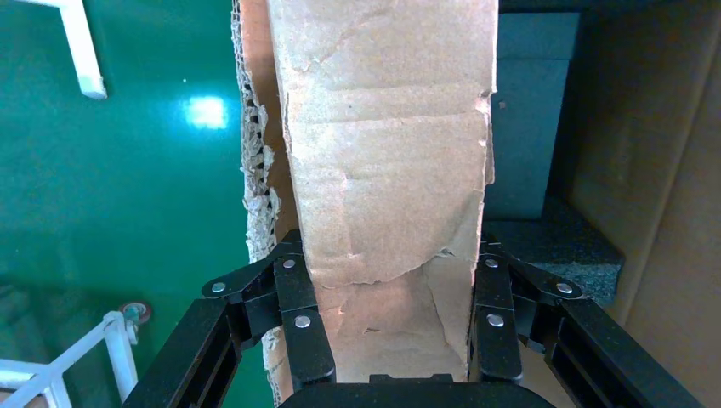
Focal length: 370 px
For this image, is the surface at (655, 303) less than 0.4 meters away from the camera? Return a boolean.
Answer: true
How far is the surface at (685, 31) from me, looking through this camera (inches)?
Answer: 10.9 inches
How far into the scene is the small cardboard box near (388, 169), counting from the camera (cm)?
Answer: 10.8 centimeters
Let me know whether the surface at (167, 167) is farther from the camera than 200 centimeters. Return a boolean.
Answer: false
